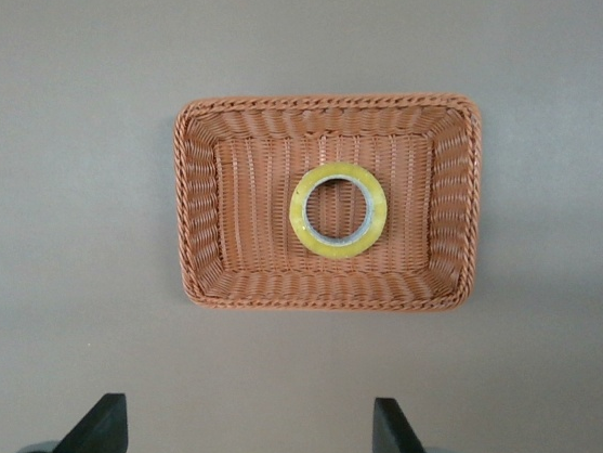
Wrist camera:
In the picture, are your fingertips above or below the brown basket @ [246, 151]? In the picture, the fingertips are below the brown basket @ [246, 151].
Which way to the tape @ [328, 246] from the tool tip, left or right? I'd say right.
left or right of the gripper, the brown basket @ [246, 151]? The brown basket @ [246, 151]? left.
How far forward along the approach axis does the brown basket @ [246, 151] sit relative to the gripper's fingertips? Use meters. The brown basket @ [246, 151]: 0.387 m.
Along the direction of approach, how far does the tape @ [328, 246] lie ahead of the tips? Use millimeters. 347 mm from the fingertips.
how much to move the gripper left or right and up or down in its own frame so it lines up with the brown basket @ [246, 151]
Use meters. The gripper should go 0.030 m left and 0.169 m up.
